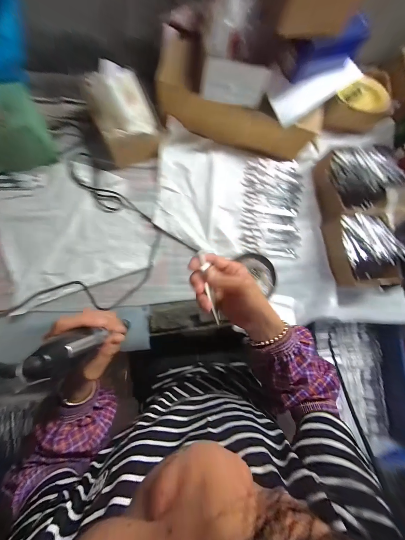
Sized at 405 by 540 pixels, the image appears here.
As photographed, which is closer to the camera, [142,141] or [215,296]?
[215,296]

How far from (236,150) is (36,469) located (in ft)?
2.187

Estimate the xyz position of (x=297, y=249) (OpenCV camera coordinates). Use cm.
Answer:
(23.3, -5.1, 49.9)

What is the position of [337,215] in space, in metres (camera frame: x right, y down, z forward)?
(0.293, -0.118, 0.441)

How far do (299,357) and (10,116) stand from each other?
60.8 centimetres

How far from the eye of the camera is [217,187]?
0.493m

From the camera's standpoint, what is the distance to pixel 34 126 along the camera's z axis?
36.7 centimetres

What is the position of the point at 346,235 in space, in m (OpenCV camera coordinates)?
(0.309, -0.073, 0.435)

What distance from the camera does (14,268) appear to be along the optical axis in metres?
0.393

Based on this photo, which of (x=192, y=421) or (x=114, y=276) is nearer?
(x=192, y=421)

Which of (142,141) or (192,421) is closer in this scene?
(192,421)

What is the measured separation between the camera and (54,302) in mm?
400

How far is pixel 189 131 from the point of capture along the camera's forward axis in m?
0.465

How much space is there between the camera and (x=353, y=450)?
0.757 ft

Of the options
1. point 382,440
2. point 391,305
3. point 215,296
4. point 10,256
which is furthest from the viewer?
point 382,440

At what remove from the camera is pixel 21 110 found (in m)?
0.348

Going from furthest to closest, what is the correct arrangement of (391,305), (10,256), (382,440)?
(382,440), (391,305), (10,256)

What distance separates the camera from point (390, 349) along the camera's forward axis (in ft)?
2.010

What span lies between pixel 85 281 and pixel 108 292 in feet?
0.169

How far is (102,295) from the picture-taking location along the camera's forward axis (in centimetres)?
41.6

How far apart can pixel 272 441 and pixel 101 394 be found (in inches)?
10.88

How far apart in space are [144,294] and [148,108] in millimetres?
389

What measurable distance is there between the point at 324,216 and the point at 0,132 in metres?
0.667
